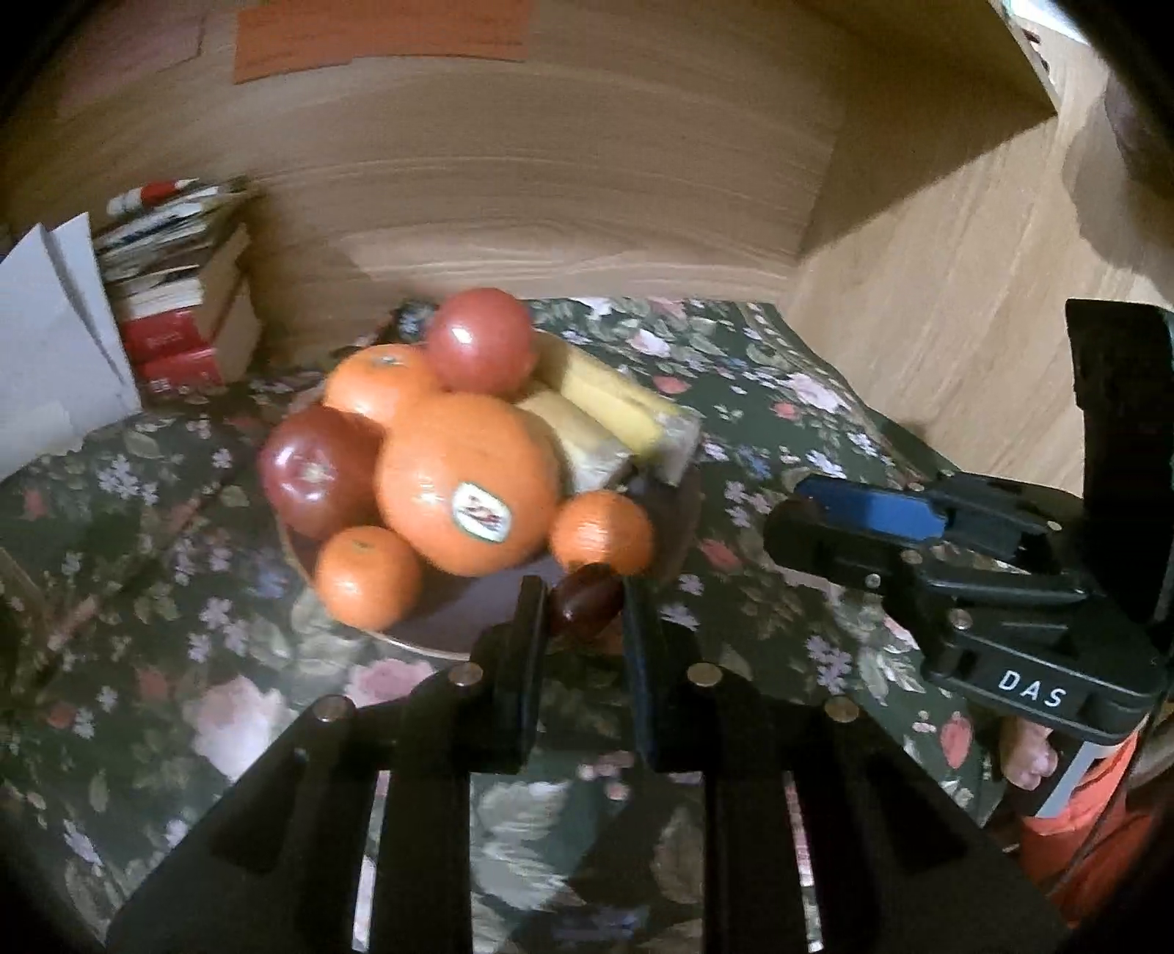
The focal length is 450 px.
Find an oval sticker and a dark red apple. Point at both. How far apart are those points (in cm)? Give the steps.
Oval sticker: pixel (478, 511), depth ≈ 13.6 cm
Dark red apple: pixel (315, 461), depth ≈ 13.6 cm
Difference in the image plane ≈ 6.2 cm
Depth difference = 13.6 - 13.6 = 0.0 cm
Distance = √(difference in the image plane² + depth difference²) = √(6.2² + 0.0²) = 6.2 cm
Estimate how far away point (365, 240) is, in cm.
26.9
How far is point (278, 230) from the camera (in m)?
0.232
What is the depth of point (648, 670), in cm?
8.2
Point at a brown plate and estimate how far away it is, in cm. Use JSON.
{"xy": [458, 607], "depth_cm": 15.4}
